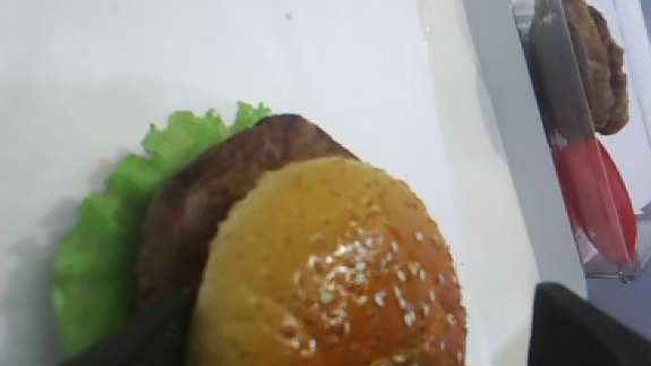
Given the gripper's current pointing direction, how far ahead of the fingertips is the dark patty @ 216,188, in millimeters? A rough figure will do. 31 mm.
I need to line up with the dark patty @ 216,188. How far sideways, in millimeters? A rough figure will do. Left by 38 mm.
vertical offset of the dark patty @ 216,188 from the tool axis in the gripper's frame, in millimeters? A rough figure will do. Up by 26 mm.
